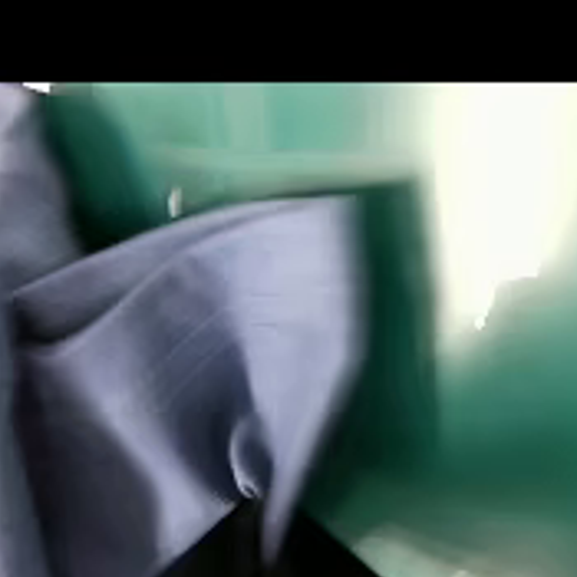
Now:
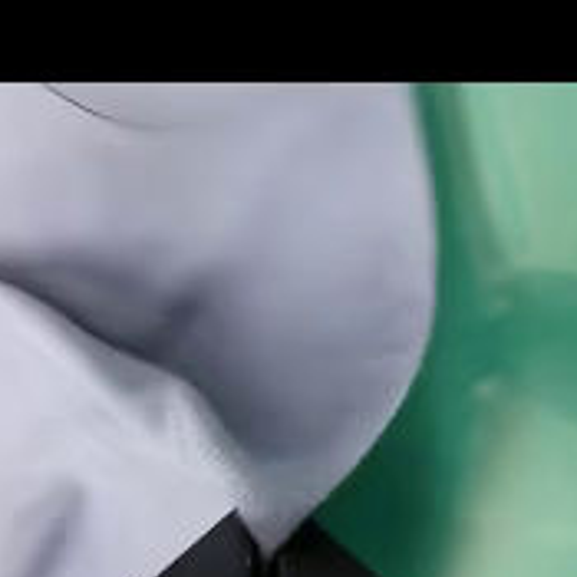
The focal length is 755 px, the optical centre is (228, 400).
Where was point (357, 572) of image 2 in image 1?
on the gripper
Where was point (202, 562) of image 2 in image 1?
on the gripper
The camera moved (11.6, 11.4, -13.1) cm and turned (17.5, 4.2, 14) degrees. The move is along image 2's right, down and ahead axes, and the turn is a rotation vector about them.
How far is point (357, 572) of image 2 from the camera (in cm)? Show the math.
Same point in image 1: it moves with the camera, so can't triangulate
Depth by eye ≈ 12.3 cm
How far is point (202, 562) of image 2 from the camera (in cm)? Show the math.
Same point in image 1: it moves with the camera, so can't triangulate
Depth by eye ≈ 12.9 cm
